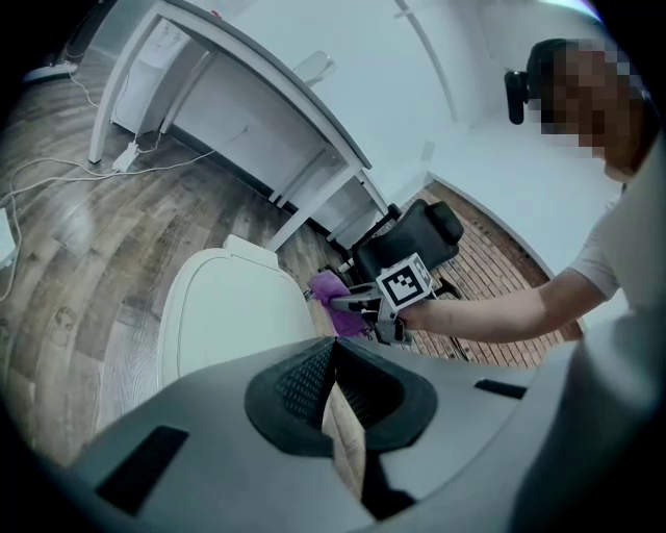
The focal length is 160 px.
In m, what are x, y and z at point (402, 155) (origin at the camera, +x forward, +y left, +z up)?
(1.315, -0.684, 1.044)

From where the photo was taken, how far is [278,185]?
131.2 centimetres

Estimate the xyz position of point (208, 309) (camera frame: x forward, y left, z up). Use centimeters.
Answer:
(14.3, 13.6, -5.3)

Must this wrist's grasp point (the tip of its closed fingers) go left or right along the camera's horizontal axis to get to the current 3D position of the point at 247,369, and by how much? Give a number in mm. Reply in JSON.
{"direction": "left", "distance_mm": 47}

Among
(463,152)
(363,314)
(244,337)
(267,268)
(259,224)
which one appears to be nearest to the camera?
(244,337)

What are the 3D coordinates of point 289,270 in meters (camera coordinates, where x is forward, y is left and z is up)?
(0.986, 0.275, -0.058)

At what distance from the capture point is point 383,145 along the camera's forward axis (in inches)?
48.04

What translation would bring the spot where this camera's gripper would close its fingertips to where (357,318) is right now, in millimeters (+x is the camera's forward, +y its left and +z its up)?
(206, -43, -66)

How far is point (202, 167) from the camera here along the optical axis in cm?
83.5

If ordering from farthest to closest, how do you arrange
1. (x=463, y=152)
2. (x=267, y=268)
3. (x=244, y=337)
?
(x=463, y=152), (x=267, y=268), (x=244, y=337)

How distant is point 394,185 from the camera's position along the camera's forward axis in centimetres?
152.2

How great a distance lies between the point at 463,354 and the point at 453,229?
904 millimetres

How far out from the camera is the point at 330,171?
51.03 inches

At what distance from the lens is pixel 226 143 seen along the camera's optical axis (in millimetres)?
913

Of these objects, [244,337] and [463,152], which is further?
[463,152]

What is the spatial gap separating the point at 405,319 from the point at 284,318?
21.0 cm

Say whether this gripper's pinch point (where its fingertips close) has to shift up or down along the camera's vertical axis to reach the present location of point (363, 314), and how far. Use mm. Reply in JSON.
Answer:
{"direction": "down", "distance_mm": 54}

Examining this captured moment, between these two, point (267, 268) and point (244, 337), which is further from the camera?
point (267, 268)

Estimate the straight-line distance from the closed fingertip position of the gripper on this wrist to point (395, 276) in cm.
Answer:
16.0

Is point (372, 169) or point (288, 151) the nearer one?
point (288, 151)

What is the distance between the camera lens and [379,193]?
100.3 centimetres

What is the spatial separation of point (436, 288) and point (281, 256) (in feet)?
3.981

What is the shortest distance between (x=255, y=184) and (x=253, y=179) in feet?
0.164

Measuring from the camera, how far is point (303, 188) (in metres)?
1.372

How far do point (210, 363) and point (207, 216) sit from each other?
0.859 m

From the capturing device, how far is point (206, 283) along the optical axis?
0.157 metres

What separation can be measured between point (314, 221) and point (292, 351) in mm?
1704
